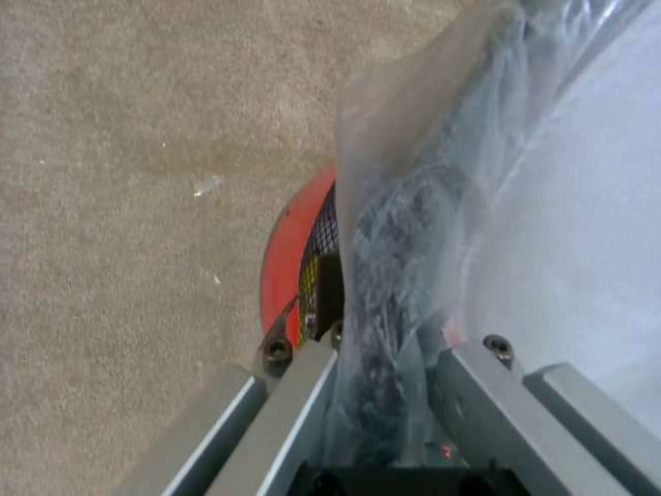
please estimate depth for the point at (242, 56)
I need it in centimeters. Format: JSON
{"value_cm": 46.8}
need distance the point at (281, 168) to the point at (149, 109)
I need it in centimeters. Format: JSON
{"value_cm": 17.1}
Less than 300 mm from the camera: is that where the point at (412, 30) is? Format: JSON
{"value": false}
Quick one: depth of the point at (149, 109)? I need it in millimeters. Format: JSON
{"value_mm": 419}
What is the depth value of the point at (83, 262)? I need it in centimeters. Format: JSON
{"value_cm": 35.6}
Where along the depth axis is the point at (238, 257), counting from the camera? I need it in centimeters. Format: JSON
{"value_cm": 40.4}
